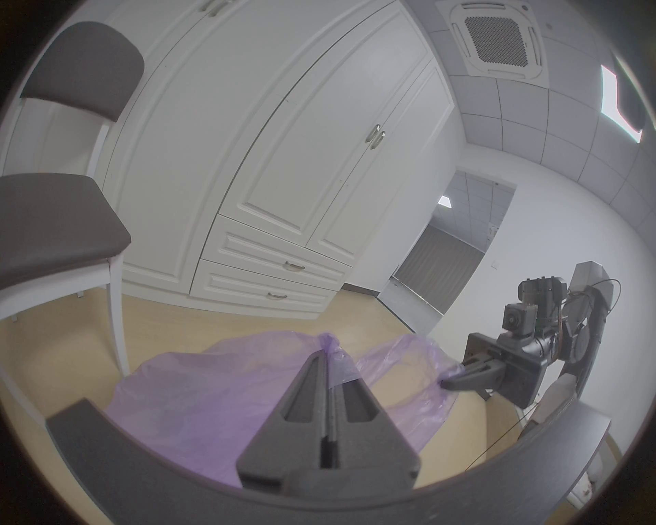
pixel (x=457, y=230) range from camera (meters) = 5.311
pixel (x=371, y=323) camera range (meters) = 1.655
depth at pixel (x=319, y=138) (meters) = 0.573
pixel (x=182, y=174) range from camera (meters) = 0.405
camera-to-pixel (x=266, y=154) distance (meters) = 0.514
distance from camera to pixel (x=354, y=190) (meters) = 0.785
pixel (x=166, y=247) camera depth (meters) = 0.477
